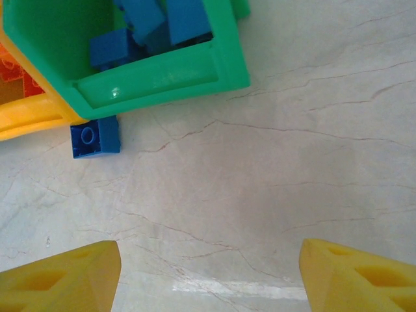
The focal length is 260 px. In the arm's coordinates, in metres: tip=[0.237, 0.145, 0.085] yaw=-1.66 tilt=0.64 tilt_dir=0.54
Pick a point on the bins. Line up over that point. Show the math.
Bins: pixel (98, 103)
Spot straight below the gripper: (256, 217)
Offset right in the image ≈ -0.092 m
Offset up in the image ≈ 0.074 m
Image right, in the arm's axes = (cos(yaw), sin(yaw)) = (cos(-1.66), sin(-1.66)) = (-0.089, -0.996)
Image up, in the arm's axes = (-sin(yaw), cos(yaw)) = (0.996, -0.089)
Move = offset right · image right + offset up · image up = -0.092 · (-0.089, -0.996) + 0.074 · (0.996, -0.089) = (0.082, 0.085) m
Goal = tip + move = (0.237, 0.145) + (0.082, 0.085) = (0.319, 0.230) m
Distance to move = √(0.082² + 0.085²) = 0.118 m
Lined up already (within 0.02 m)? 0.118 ≥ 0.02, so no
